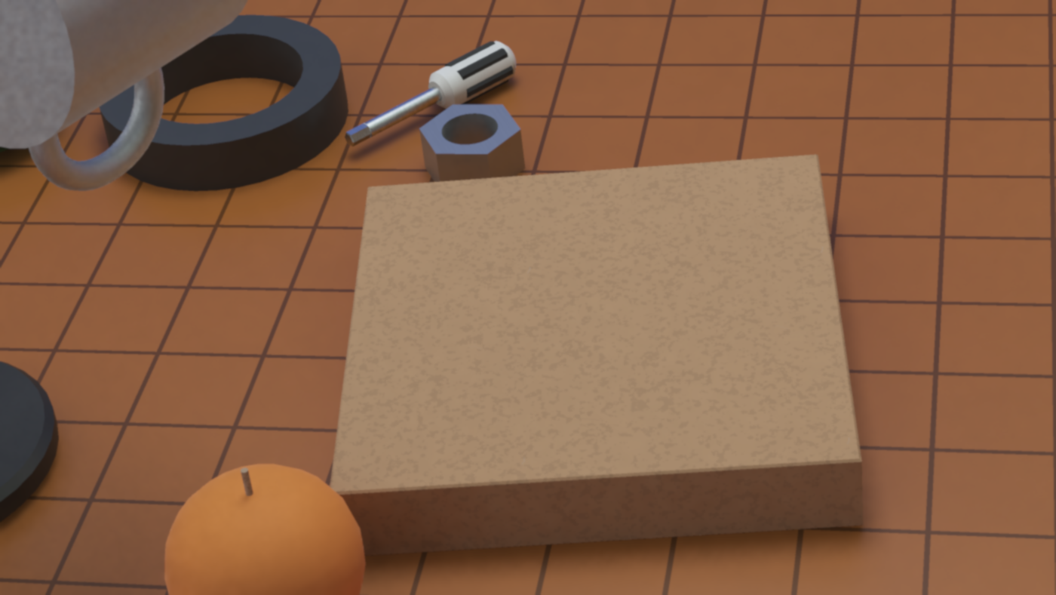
- Which lies at the greater depth: the mug or the roll of tape?
- The roll of tape.
- What's the z-distance of the screwdriver from the camera? I need it in meters.
- Approx. 1.063 m.
- Give me the depth of the box. I need it in meters.
- Approx. 0.870 m.
